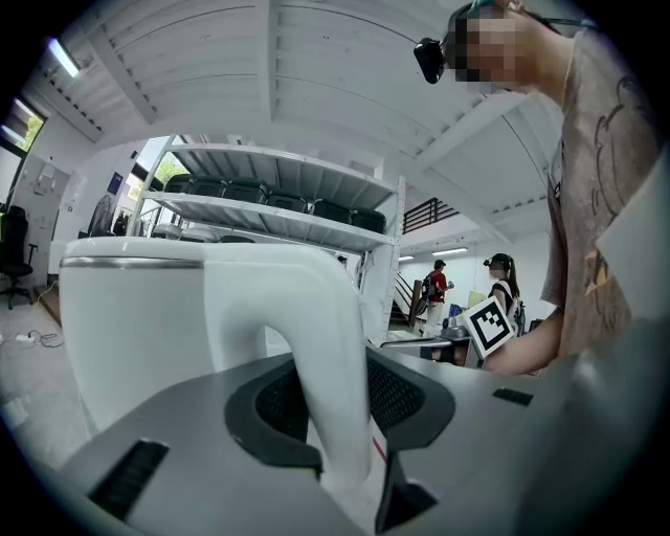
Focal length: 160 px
> I'd like the distance from the camera to the point at column 474, row 205. Measure in m. Answer in a sentence.
The point at column 474, row 205 is at a depth of 2.19 metres.
> I'd like the distance from the camera to the point at column 454, row 274. Measure in m. Answer in a sentence.
The point at column 454, row 274 is at a depth of 4.09 metres.
> I'd like the distance from the camera to the point at column 411, row 258. Measure in m. Answer in a sentence.
The point at column 411, row 258 is at a depth of 5.75 metres.
> I'd like the distance from the camera to the point at column 363, row 133. Measure in m. Answer in a sentence.
The point at column 363, row 133 is at a depth of 1.63 metres.
